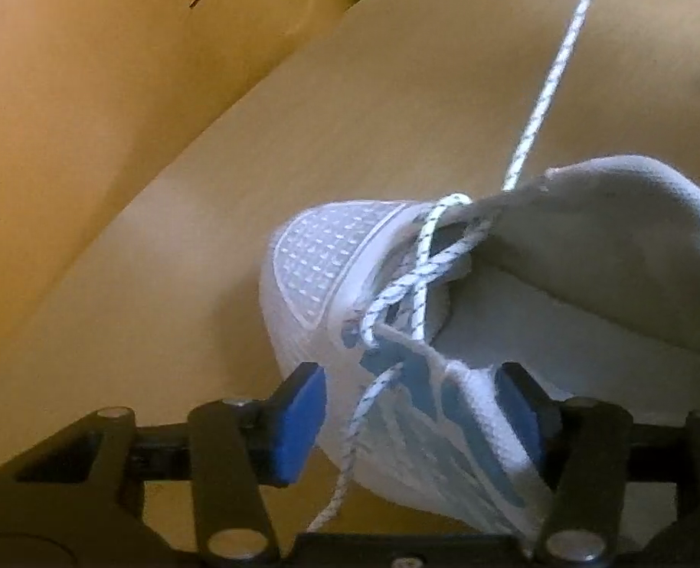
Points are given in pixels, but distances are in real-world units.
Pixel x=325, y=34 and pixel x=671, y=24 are 29 centimeters apart.
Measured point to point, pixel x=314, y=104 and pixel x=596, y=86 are 20 centimeters apart.
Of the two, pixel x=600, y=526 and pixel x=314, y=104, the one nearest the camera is pixel x=600, y=526.
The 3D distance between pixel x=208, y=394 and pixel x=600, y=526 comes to 26 centimeters.
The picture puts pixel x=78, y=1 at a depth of 43 centimeters.
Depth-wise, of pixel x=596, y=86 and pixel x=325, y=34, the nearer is pixel x=596, y=86.
